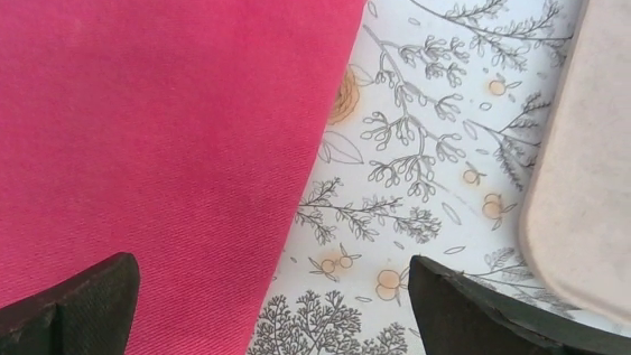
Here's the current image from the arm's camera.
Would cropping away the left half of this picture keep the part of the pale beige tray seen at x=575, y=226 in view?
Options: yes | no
yes
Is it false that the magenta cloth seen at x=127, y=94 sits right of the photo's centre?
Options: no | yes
yes
